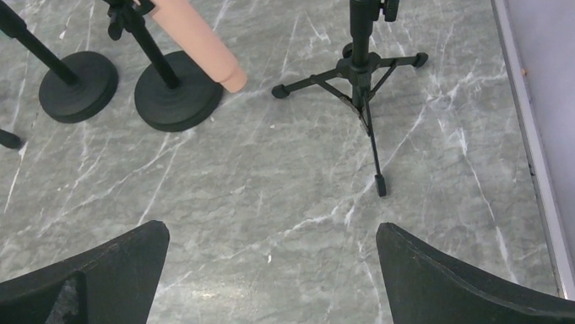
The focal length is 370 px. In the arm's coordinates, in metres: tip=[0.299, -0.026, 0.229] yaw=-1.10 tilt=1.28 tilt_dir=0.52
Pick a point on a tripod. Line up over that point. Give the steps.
Tripod: pixel (360, 62)
Going straight down, the gripper lands at: (318, 293)
Gap right in the picture ≈ 0.054 m
Gap up in the picture ≈ 0.189 m
Picture right, in the arm's axes = (cos(yaw), sin(yaw)) = (cos(-1.10), sin(-1.10)) = (0.454, -0.891)
Picture up, in the arm's axes = (-sin(yaw), cos(yaw)) = (0.891, 0.454)
Move = gap right × picture right + gap up × picture up = 0.054 × (0.454, -0.891) + 0.189 × (0.891, 0.454) = (0.193, 0.038) m
New position = tip + move = (0.299, -0.026) + (0.193, 0.038) = (0.492, 0.012) m
Length of the move = √(0.193² + 0.038²) = 0.197 m
Already lined up (within 0.02 m)? 0.197 ≥ 0.02, so no
